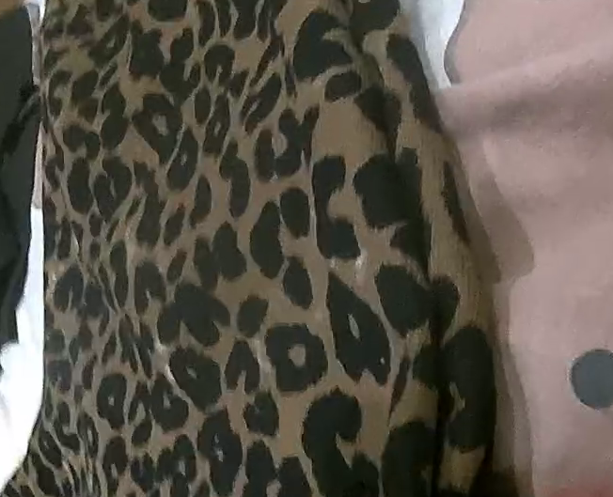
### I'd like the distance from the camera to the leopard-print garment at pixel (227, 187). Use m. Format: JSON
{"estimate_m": 0.220}

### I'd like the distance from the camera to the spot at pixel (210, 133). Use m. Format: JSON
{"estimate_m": 0.236}

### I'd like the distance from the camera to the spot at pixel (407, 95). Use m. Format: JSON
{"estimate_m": 0.170}

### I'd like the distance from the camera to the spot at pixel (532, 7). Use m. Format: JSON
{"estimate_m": 0.153}

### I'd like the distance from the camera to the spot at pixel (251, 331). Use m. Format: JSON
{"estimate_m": 0.204}

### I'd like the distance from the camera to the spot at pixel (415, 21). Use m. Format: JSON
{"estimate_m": 0.187}

